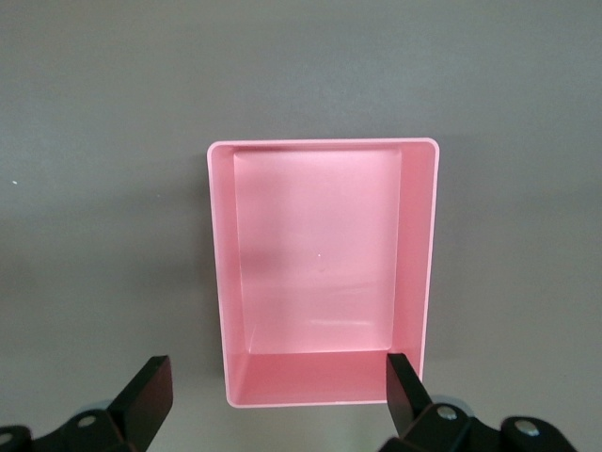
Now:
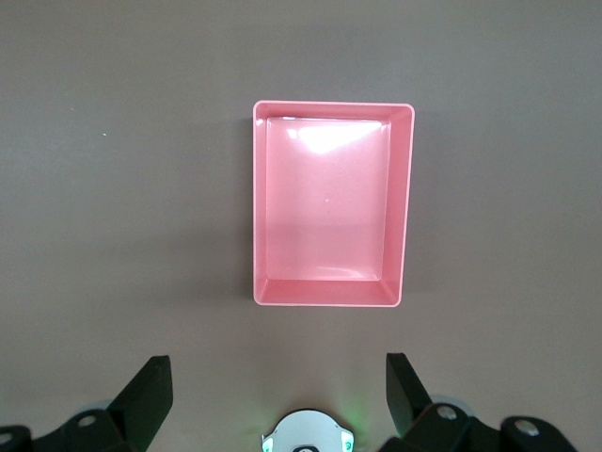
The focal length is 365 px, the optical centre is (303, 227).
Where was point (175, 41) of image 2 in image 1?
[98, 52]
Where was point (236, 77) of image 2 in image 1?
[187, 99]
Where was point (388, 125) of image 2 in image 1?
[397, 156]
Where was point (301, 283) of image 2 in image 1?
[290, 361]
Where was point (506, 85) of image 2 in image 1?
[557, 95]
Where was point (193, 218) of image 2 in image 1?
[145, 286]
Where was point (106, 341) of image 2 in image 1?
hidden
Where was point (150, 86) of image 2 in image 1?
[70, 115]
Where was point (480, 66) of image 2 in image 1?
[522, 71]
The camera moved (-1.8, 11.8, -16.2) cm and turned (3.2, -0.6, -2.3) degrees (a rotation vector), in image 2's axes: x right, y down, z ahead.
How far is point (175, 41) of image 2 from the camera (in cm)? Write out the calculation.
Same point in image 1: (98, 52)
Lens distortion: small
Without the rotation = (98, 52) rotated by (-3.2, 0.6, 2.3) degrees = (115, 70)
Disparity in x = 115 − 175 = -60 px
Pixels from centre = 115 − 303 = -188 px
Depth = (focal length × move right − pixels from centre × move ahead) ÷ disparity = (365 × (-1.8) − (-188) × (-16.2)) ÷ (-60) = (-657 − 3045.6) ÷ (-60) = -3702.6 ÷ (-60) = 61.7 cm
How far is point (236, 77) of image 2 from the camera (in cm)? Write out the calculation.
Same point in image 1: (187, 99)
Lens distortion: small
Without the rotation = (187, 99) rotated by (-3.2, 0.6, 2.3) degrees = (198, 117)
Disparity in y = 117 − 77 = 40 px
Pixels from centre = 117 − 227 = -110 px
Depth = (focal length × move down − pixels from centre × move ahead) ÷ disparity = (365 × 11.8 − (-110) × (-16.2)) ÷ 40 = (4307 − 1782) ÷ 40 = 2525 ÷ 40 = 63.1 cm
